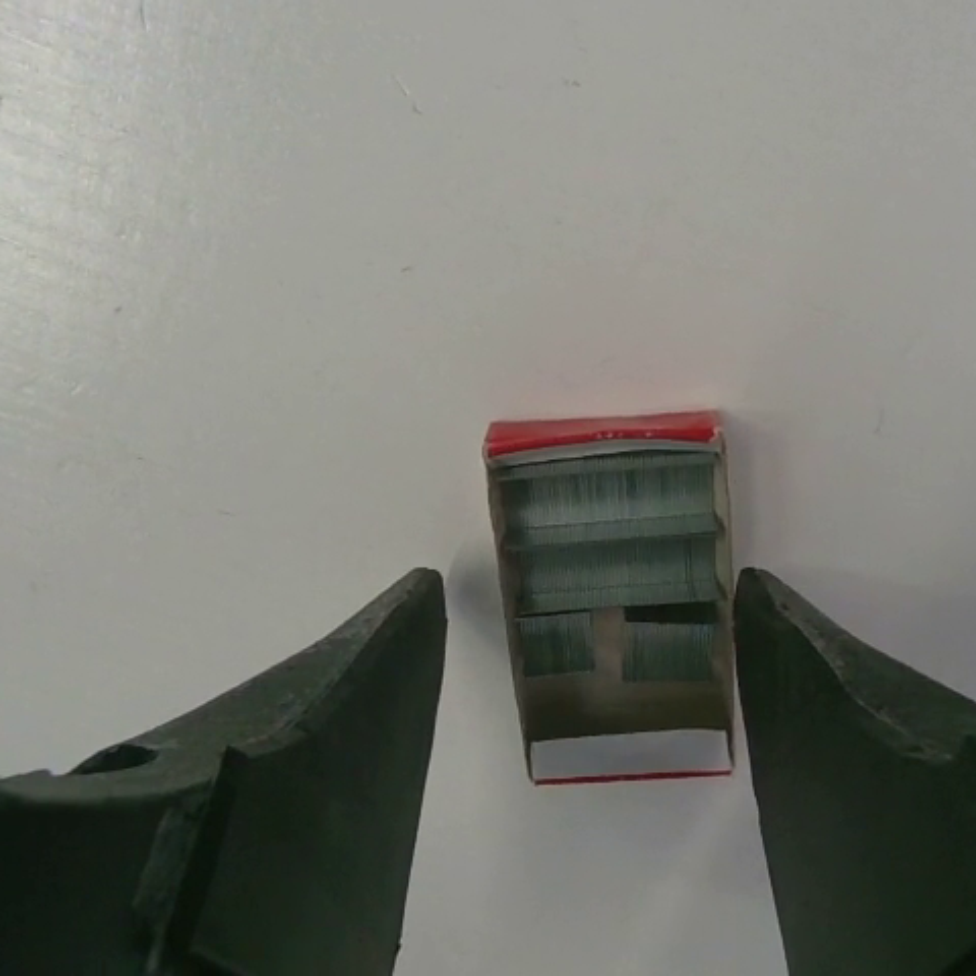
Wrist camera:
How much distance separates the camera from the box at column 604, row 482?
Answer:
13.7 cm
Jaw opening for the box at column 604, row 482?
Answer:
3.7 cm
